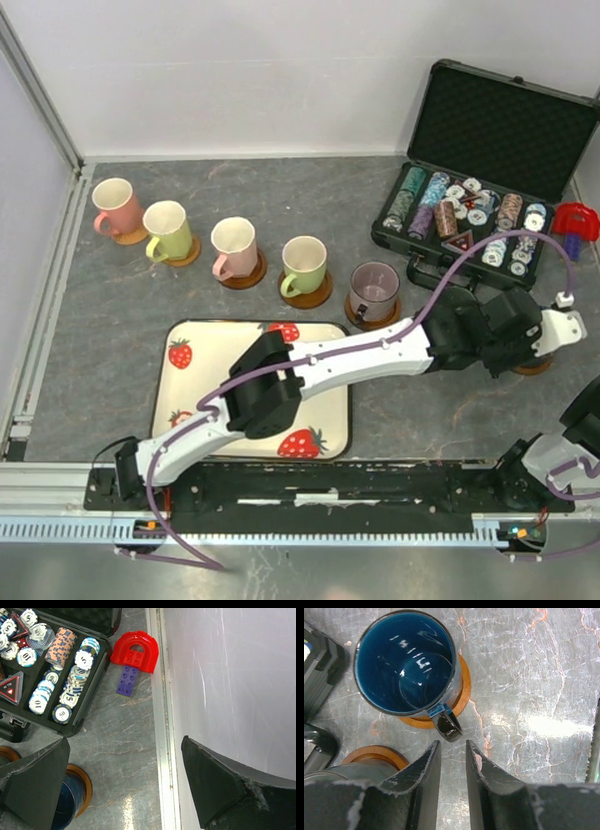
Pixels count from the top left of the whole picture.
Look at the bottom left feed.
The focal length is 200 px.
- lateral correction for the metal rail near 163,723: right
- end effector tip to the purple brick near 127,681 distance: 287 mm
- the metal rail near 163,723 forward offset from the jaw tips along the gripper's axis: 181 mm
